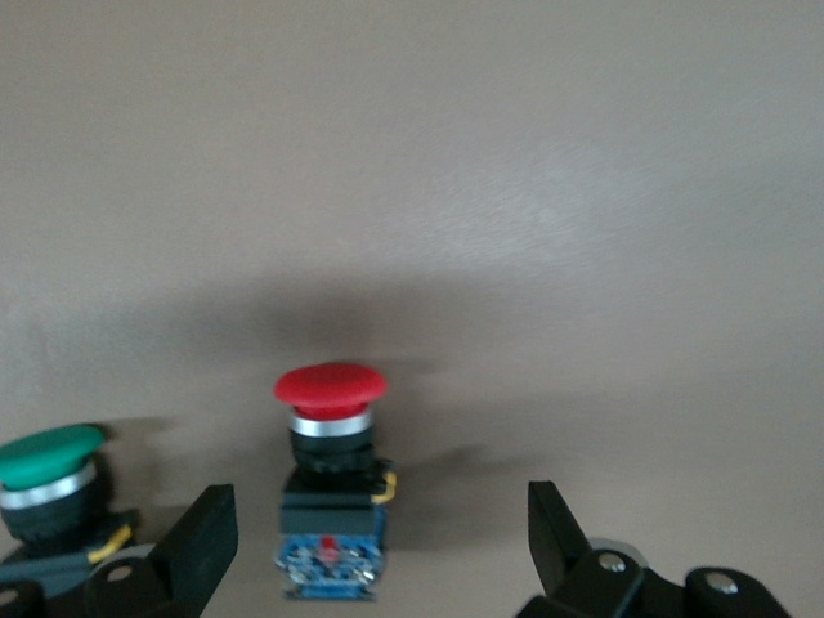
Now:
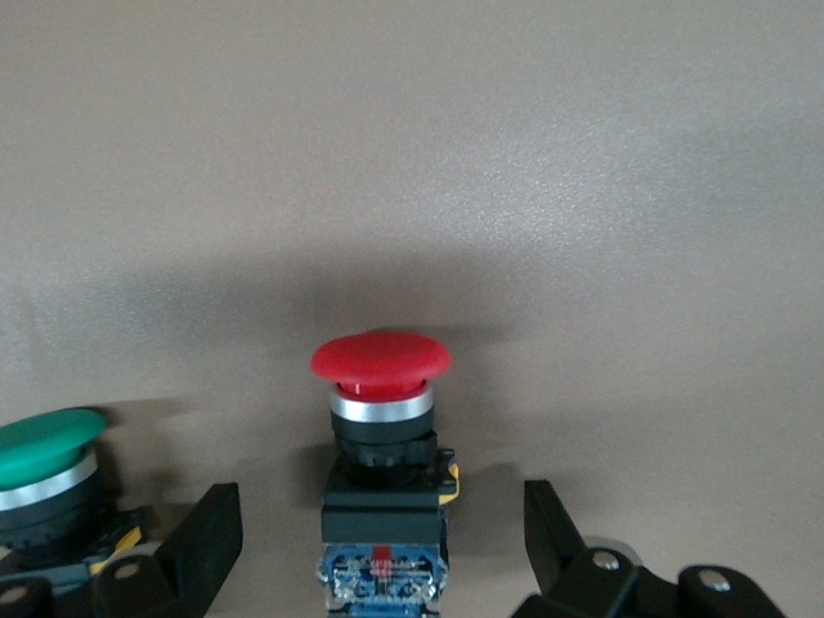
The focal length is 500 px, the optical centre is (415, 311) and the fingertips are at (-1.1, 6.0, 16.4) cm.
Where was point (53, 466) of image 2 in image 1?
[60, 472]
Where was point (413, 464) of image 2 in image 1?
[354, 470]
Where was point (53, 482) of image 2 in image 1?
[60, 485]
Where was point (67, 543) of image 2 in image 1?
[69, 536]
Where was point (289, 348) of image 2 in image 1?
[258, 375]
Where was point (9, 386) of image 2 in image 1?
[22, 406]
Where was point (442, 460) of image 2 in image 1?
[378, 467]
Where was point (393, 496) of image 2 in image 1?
[338, 496]
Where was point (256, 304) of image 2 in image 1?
[232, 339]
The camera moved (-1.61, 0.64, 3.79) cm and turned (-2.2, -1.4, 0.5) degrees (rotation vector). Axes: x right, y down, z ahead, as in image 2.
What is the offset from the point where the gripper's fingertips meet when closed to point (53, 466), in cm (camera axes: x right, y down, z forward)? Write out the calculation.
Match in image 1: (60, 472)
Lens distortion: small
With the camera's turn undone = (60, 472) rotated by (2.2, 1.4, -0.5) degrees = (83, 452)
Shift in x = 83 - 53 = 30 px
Pixels from centre = 83 - 415 = -332 px
Depth = (focal length × move right - pixels from centre × move ahead) / shift = (500 × (-1.61) - (-332) × 3.79) / 30 = (-805 - (-1258.28)) / 30 = 453.28 / 30 = 15.1 cm
Right of the camera = (x - centre x) × depth / focal length = (53 - 415) × 15.1 / 500 = -10.9 cm
Down from the camera = (y - centre y) × depth / focal length = (466 - 311) × 15.1 / 500 = 4.7 cm
Offset = (right, down, depth) - fingertips = (-10.9, 4.7, 15.1) - (-1.1, 6.0, 16.4) = (-9.8, -1.3, -1.3) cm
Would closing now pinch that exact spot? no
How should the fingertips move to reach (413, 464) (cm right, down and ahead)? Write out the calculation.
Match in image 1: (354, 470)
Lens distortion: small
With the camera's turn undone = (354, 470) rotated by (2.2, 1.4, -0.5) degrees = (368, 449)
Shift in x = 368 - 413 = -45 px
Pixels from centre = 368 - 415 = -47 px
Depth = (focal length × move right - pixels from centre × move ahead) / shift = (500 × (-1.61) - (-47) × 3.79) / (-45) = (-805 - (-178.13)) / (-45) = -626.87 / (-45) = 13.9 cm
Right of the camera = (x - centre x) × depth / focal length = (413 - 415) × 13.9 / 500 = -0.1 cm
Down from the camera = (y - centre y) × depth / focal length = (464 - 311) × 13.9 / 500 = 4.3 cm
Offset = (right, down, depth) - fingertips = (-0.1, 4.3, 13.9) - (-1.1, 6.0, 16.4) = (1.0, -1.7, -2.5) cm
Would closing now pinch that exact spot? no
